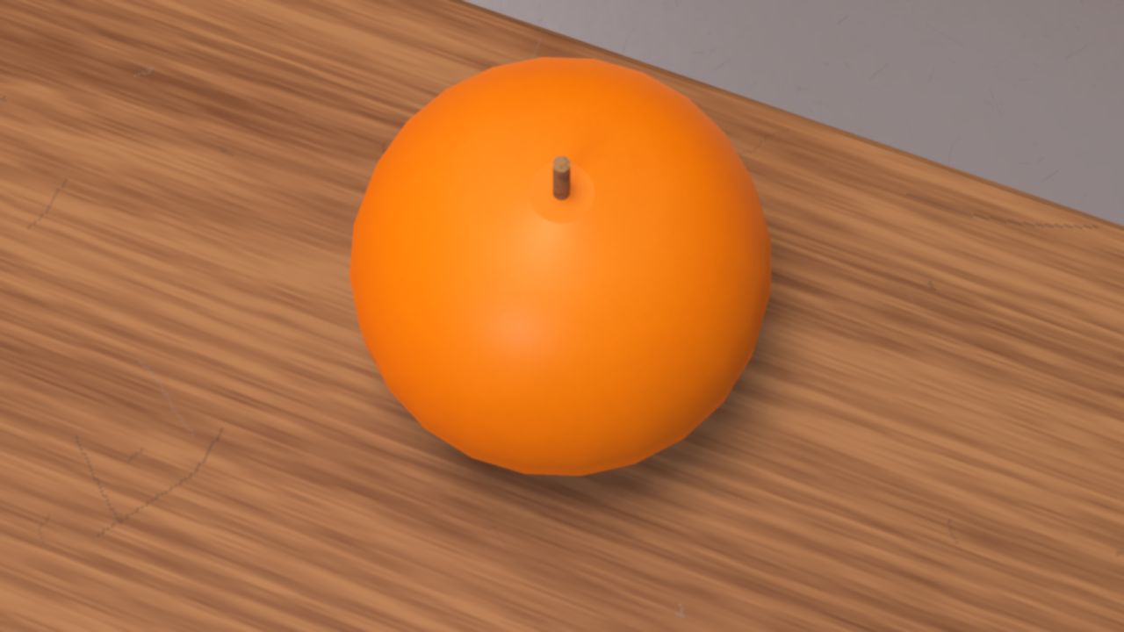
(1) What's the additional depth of the spot at (768, 68) compared with the spot at (371, 318)? Round it.
Solution: 29 inches
(2) What's the additional depth of the spot at (679, 454) compared with the spot at (428, 315)? Round it.
Solution: 2 inches
(3) What's the additional depth of the spot at (415, 102) compared with the spot at (670, 239)? Round it.
Solution: 3 inches
(4) does the spot at (634, 108) exceed 8 inches in distance from the camera
Solution: yes
(5) Say how far the spot at (679, 454) is from the spot at (415, 102). Round it.
Solution: 3 inches
